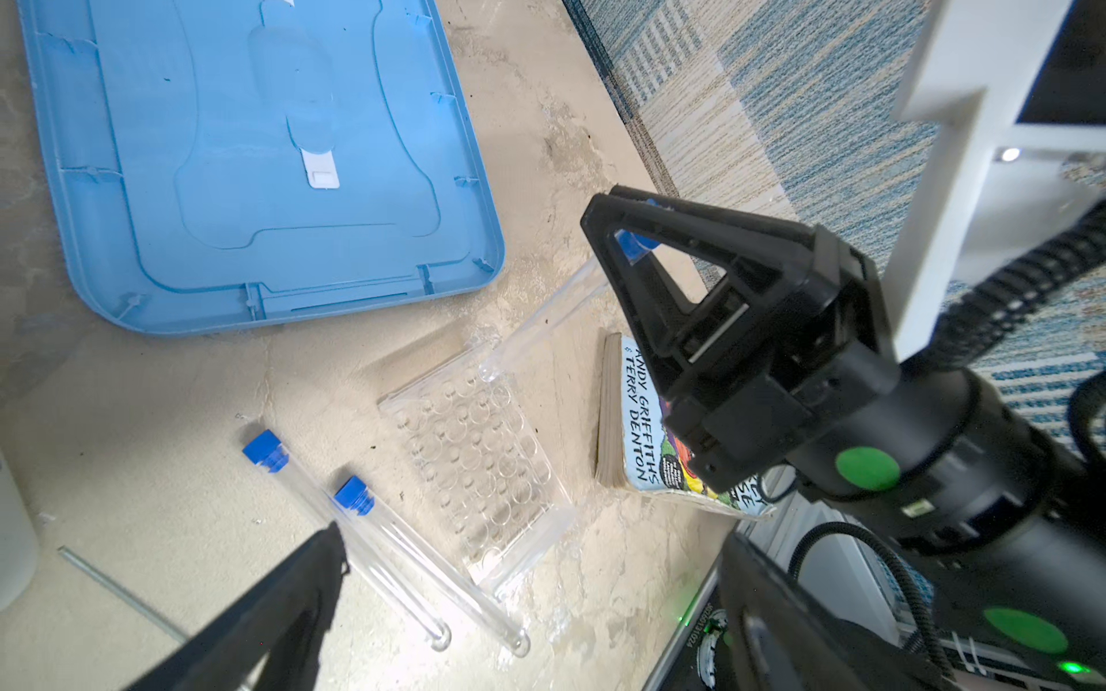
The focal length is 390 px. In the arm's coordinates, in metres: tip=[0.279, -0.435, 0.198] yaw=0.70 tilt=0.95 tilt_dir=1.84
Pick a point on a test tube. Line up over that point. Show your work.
Test tube: pixel (266, 454)
Spot straight below the gripper: (378, 520)
Gap right in the image ≈ -0.064 m
Gap up in the image ≈ 0.033 m
Image right, in the arm's axes = (cos(yaw), sin(yaw)) = (cos(0.70), sin(0.70)) = (0.765, 0.644)
Image up, in the arm's axes = (-sin(yaw), cos(yaw)) = (-0.644, 0.765)
Move = gap right × image right + gap up × image up = -0.064 × (0.765, 0.644) + 0.033 × (-0.644, 0.765) = (-0.070, -0.016) m
New position = tip + move = (0.279, -0.435) + (-0.070, -0.016) = (0.209, -0.451) m
Length of the move = √((-0.070)² + (-0.016)²) = 0.072 m
Already lined up (within 0.02 m)? 0.072 ≥ 0.02, so no
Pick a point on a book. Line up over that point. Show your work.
Book: pixel (643, 456)
Spot straight below the gripper: (378, 520)
Gap right in the image ≈ 0.197 m
Gap up in the image ≈ 0.040 m
Image right, in the arm's axes = (cos(yaw), sin(yaw)) = (cos(0.70), sin(0.70)) = (0.765, 0.644)
Image up, in the arm's axes = (-sin(yaw), cos(yaw)) = (-0.644, 0.765)
Move = gap right × image right + gap up × image up = 0.197 × (0.765, 0.644) + 0.040 × (-0.644, 0.765) = (0.125, 0.157) m
New position = tip + move = (0.279, -0.435) + (0.125, 0.157) = (0.404, -0.278) m
Length of the move = √(0.125² + 0.157²) = 0.201 m
Already lined up (within 0.02 m)? 0.201 ≥ 0.02, so no
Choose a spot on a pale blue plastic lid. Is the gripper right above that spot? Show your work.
Pale blue plastic lid: pixel (201, 104)
Spot straight below the gripper: (378, 520)
Gap right in the image ≈ -0.138 m
Gap up in the image ≈ 0.225 m
Image right, in the arm's axes = (cos(yaw), sin(yaw)) = (cos(0.70), sin(0.70)) = (0.765, 0.644)
Image up, in the arm's axes = (-sin(yaw), cos(yaw)) = (-0.644, 0.765)
Move = gap right × image right + gap up × image up = -0.138 × (0.765, 0.644) + 0.225 × (-0.644, 0.765) = (-0.250, 0.083) m
New position = tip + move = (0.279, -0.435) + (-0.250, 0.083) = (0.029, -0.352) m
Length of the move = √((-0.250)² + 0.083²) = 0.263 m
Lined up (within 0.02 m)? 0.263 ≥ 0.02, so no
